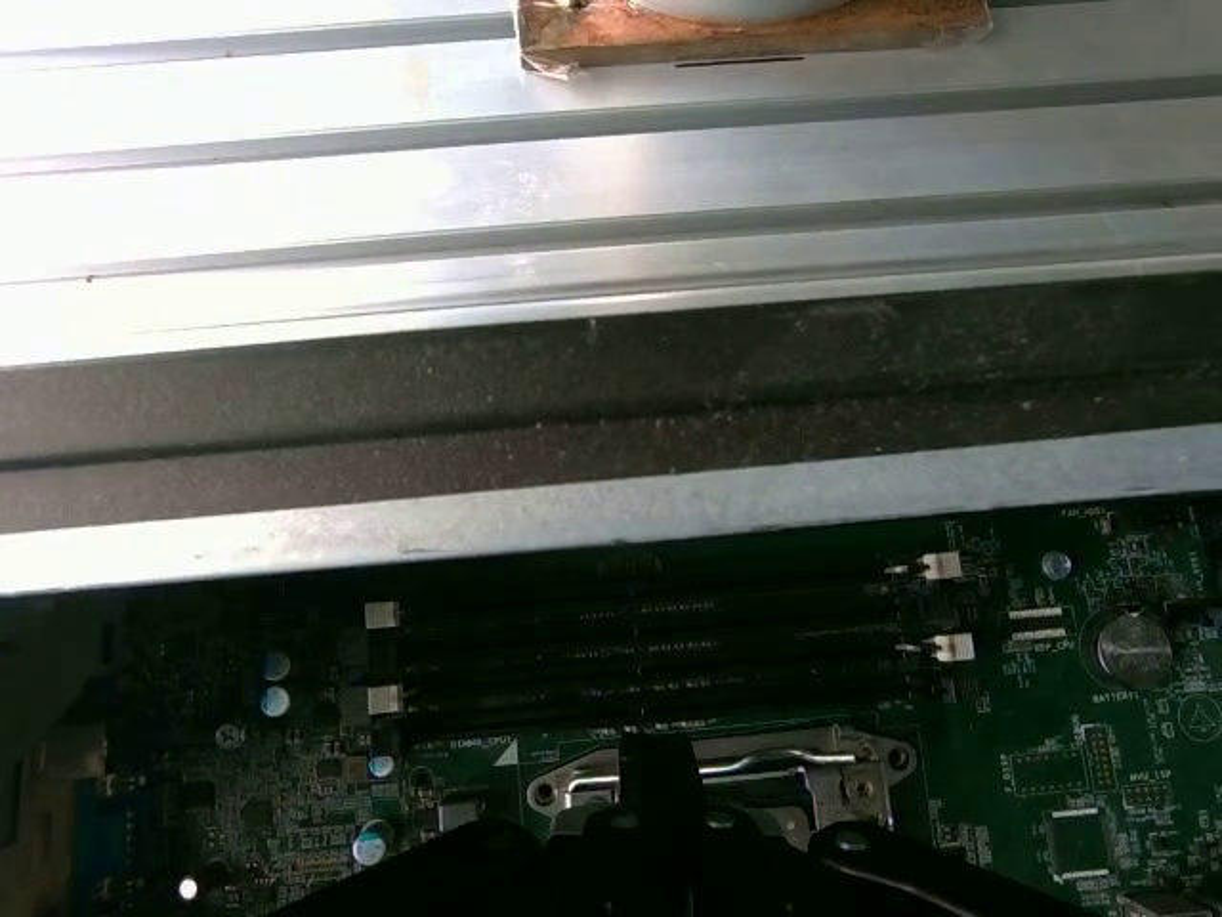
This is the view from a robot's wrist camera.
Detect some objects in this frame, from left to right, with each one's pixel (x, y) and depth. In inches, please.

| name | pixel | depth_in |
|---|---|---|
| white round object | [275, 702] | 7.6 |
| white round object | [275, 667] | 7.7 |
| white round object | [373, 843] | 7.4 |
| white round object | [380, 767] | 7.5 |
| green computer motherboard | [1051, 679] | 8.1 |

